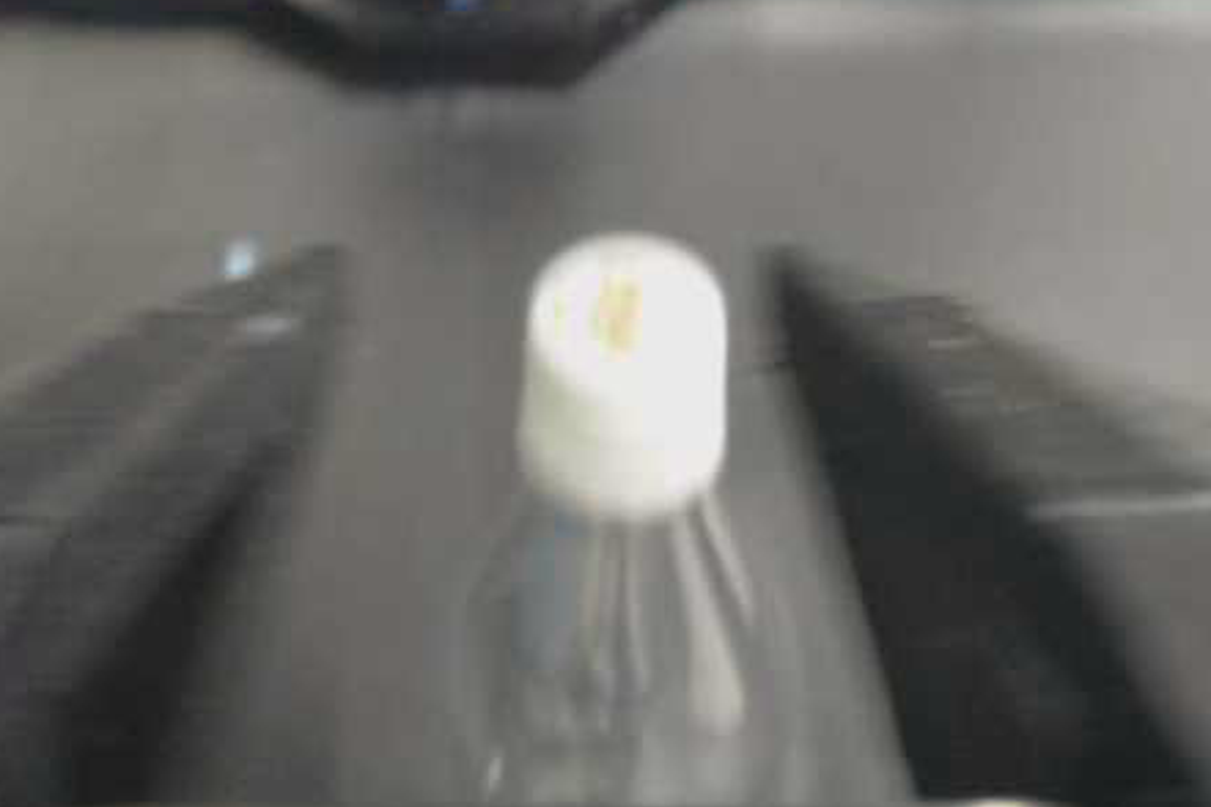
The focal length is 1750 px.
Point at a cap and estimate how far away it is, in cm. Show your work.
Pixel: (627, 325)
Opposite edges: (527, 375), (724, 381)
Apparent size = √((724 - 527)² + (381 - 375)²) = 197 px
Actual size ≈ 2.7 cm
Distance from the camera = focal length · actual size / apparent size = 1750 · 2.7 / 197 = 24.0 cm
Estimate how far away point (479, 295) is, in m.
0.524
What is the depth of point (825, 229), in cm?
54.3
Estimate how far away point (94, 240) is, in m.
0.546
